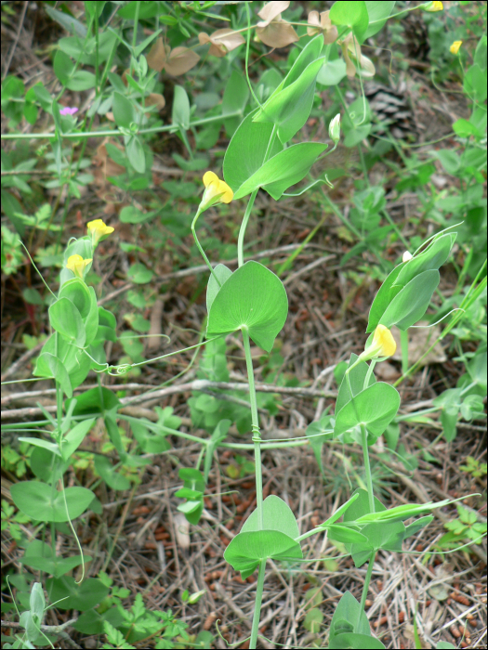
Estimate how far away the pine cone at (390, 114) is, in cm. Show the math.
Edges: (370, 83), (407, 137)
Actual size: about 5.1 cm
Apparent size = sqrt((407 - 370)^2 + (137 - 83)^2) = 65 px
Focal length: about 770 px
Depth = focal length * actual size / apparent size = 770 * 5.1 / 65 = 60.4 cm
